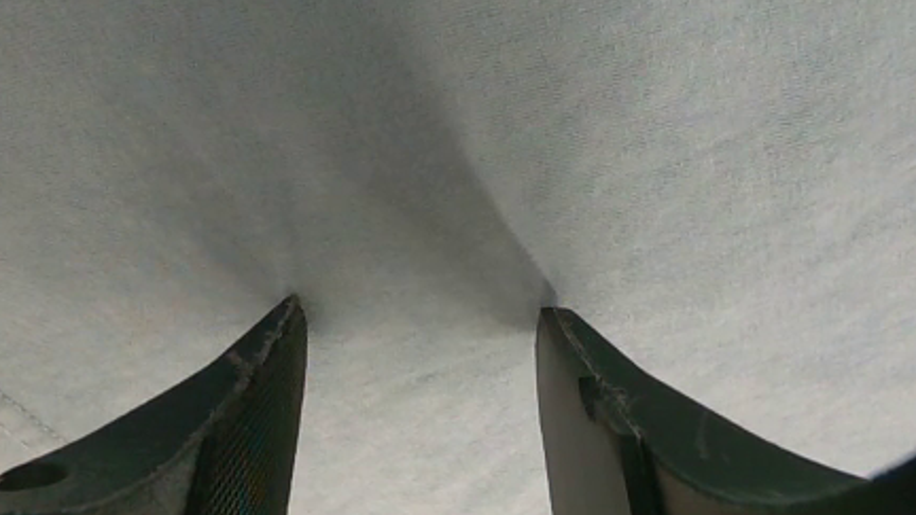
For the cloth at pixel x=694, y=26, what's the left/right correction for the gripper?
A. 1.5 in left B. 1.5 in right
B
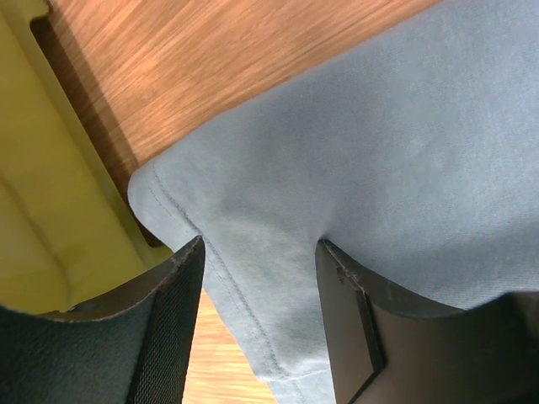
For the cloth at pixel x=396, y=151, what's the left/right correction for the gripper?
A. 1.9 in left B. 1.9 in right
B
